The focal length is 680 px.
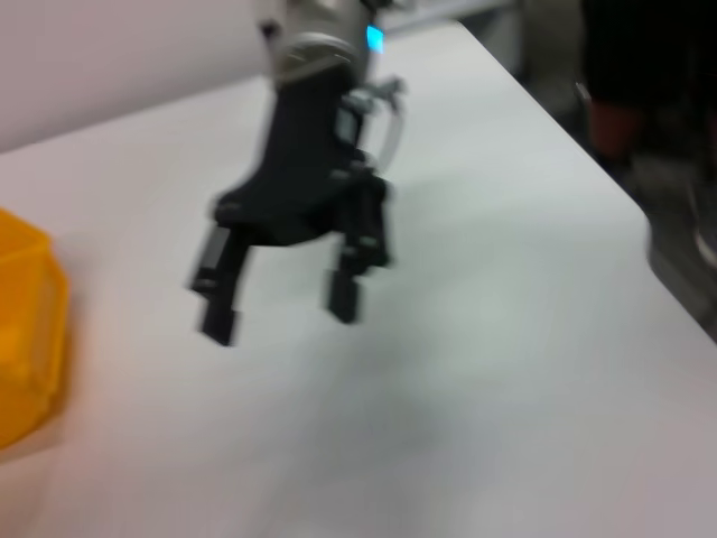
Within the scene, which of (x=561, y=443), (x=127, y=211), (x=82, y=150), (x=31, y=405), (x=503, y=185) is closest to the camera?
(x=561, y=443)

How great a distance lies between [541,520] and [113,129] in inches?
23.45

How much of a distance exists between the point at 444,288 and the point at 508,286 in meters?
0.041

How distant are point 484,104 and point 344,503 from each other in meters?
0.396

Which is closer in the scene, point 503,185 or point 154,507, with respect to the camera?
point 154,507

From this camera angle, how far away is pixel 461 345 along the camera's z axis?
16.04 inches

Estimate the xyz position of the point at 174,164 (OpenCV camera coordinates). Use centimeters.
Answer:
(-16.7, -10.2, 64.5)

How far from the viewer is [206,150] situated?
65.3 centimetres

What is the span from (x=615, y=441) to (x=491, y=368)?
0.076 m

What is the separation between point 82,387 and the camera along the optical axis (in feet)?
1.470

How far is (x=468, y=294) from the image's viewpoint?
0.438 metres

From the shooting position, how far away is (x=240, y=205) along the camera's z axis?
302mm

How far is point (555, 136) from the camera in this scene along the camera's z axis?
55.1 cm

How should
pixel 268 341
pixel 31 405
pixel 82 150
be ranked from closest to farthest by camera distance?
pixel 31 405 < pixel 268 341 < pixel 82 150

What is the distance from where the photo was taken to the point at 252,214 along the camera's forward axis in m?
0.298

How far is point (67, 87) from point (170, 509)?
537 mm

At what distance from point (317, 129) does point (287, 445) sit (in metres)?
0.176

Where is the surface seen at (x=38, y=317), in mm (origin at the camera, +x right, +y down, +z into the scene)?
(-192, 28, 423)

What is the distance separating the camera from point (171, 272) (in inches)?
20.44

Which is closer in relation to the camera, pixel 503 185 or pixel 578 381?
pixel 578 381

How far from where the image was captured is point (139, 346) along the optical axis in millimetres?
465

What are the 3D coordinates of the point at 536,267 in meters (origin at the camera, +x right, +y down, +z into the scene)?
(0.119, -0.003, 0.443)

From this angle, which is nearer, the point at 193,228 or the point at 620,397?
the point at 620,397
